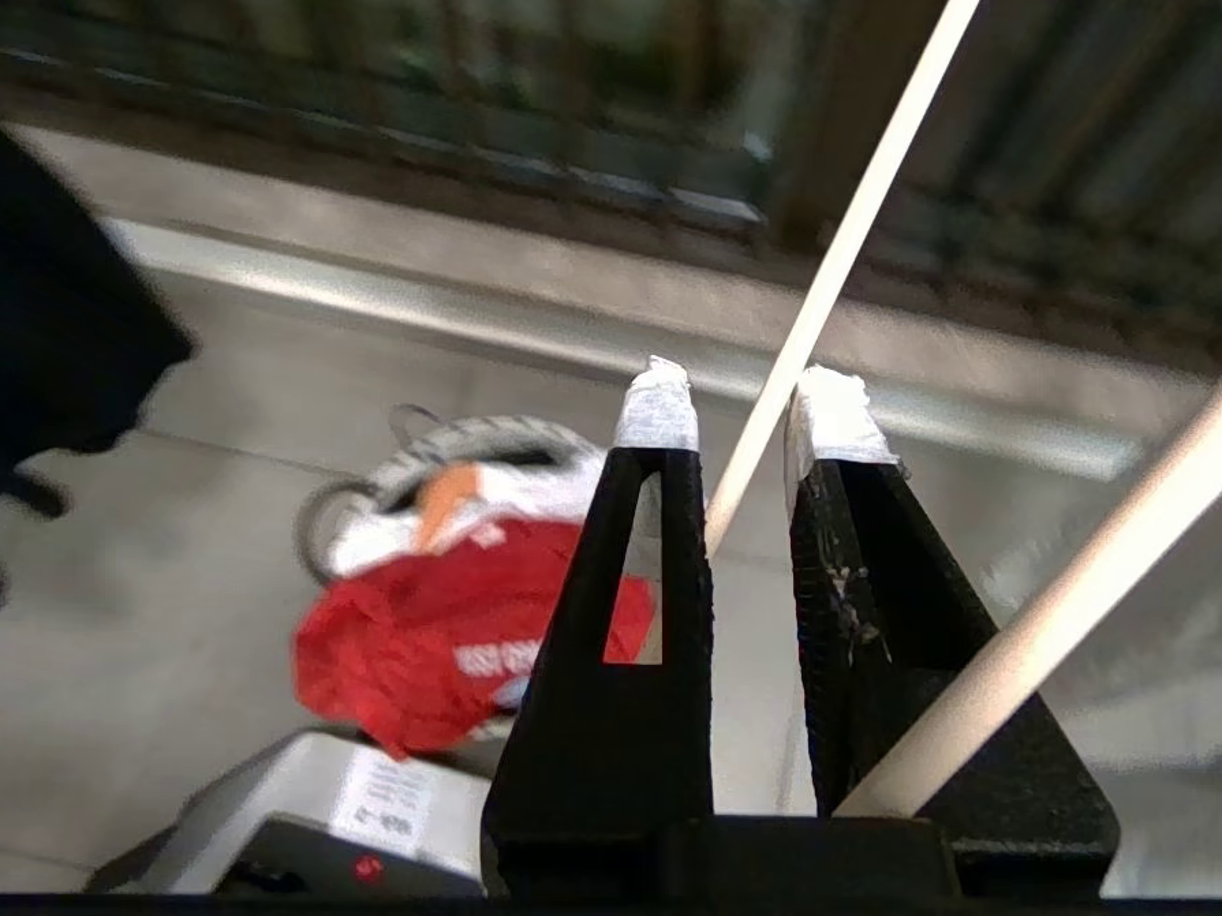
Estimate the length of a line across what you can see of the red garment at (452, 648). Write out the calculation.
True size ≈ 19.3 cm
Edge pixels: (416, 556), (481, 722)
Size in pixels = sqrt((481 - 416)^2 + (722 - 556)^2) = 178 px
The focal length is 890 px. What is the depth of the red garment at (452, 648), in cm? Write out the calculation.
Depth = focal length * true size / size in pixels = 890 * 19.3 / 178 = 96.5 cm
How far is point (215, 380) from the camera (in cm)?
138.6
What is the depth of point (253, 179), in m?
1.219
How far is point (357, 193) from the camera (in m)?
1.205
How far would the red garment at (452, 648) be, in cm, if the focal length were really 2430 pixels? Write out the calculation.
Depth = focal length * true size / size in pixels = 2430 * 19.3 / 178 = 263.5 cm
